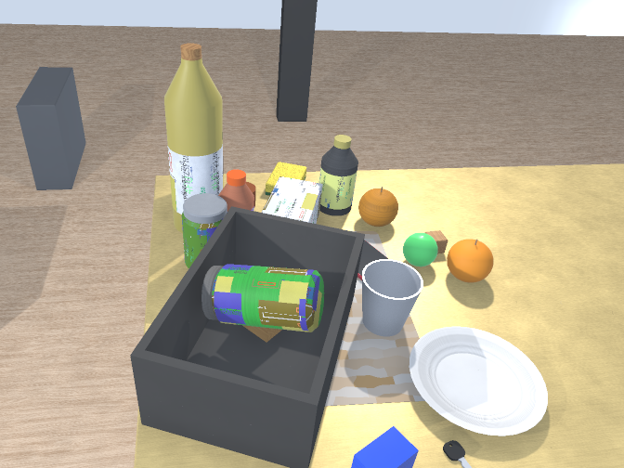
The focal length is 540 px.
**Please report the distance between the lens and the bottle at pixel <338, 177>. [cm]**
Around 96.3 cm.

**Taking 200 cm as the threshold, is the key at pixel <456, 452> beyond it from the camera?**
no

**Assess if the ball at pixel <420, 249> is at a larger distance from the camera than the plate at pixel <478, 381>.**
yes

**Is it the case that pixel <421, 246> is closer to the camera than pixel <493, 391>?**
no

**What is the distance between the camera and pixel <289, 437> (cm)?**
I'd say 56.6 cm.

